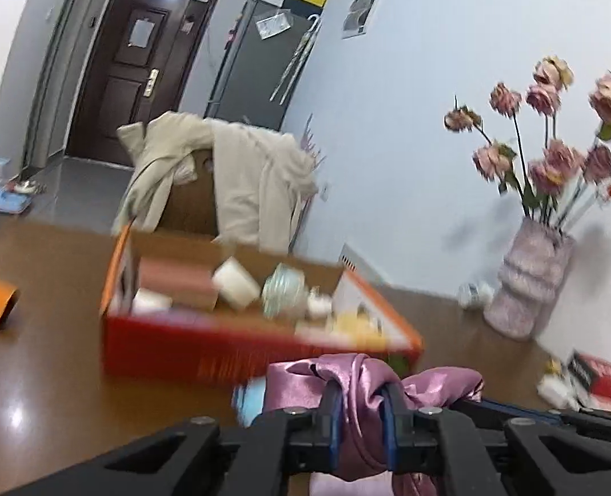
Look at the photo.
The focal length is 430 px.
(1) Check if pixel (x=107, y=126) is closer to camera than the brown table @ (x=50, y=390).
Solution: Nope.
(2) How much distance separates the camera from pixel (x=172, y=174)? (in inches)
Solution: Around 45.1 inches.
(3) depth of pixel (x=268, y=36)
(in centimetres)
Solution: The depth is 284.9 centimetres.
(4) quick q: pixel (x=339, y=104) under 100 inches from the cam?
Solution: Yep.
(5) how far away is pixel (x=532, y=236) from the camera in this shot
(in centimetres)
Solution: About 75.8 centimetres.
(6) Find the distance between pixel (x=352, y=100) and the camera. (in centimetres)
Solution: It's roughly 205.7 centimetres from the lens.
